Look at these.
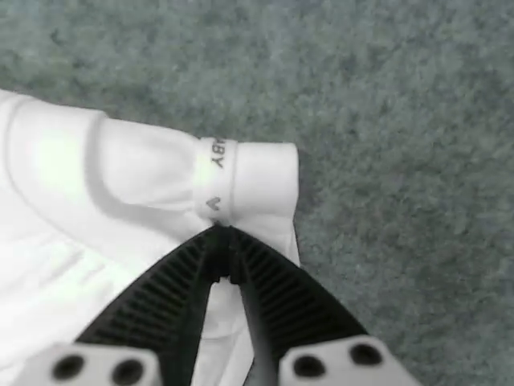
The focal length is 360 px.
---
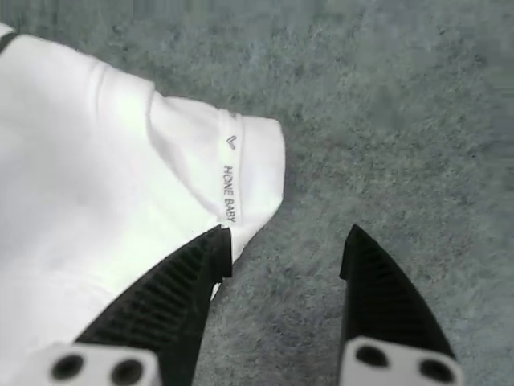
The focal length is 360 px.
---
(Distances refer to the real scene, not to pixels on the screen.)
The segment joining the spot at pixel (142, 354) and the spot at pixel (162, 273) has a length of 3.1 centimetres.
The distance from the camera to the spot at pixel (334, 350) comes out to 22.1 centimetres.
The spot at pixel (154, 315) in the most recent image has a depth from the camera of 8.9 centimetres.
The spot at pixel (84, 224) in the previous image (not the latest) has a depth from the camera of 11.3 centimetres.
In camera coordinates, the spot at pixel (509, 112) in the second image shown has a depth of 18.5 centimetres.
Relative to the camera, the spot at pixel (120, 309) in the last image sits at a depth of 9.0 centimetres.
